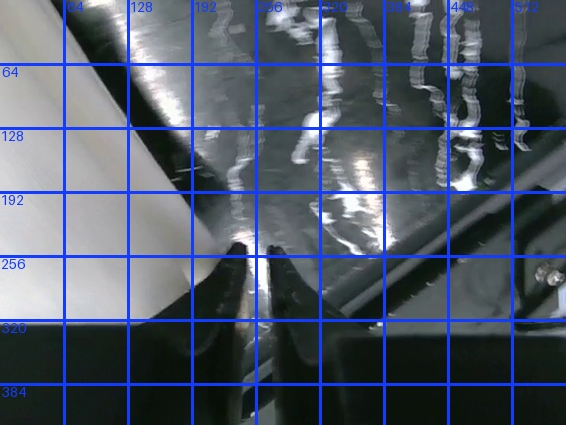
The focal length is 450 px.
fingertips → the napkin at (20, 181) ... 7.4 centimetres
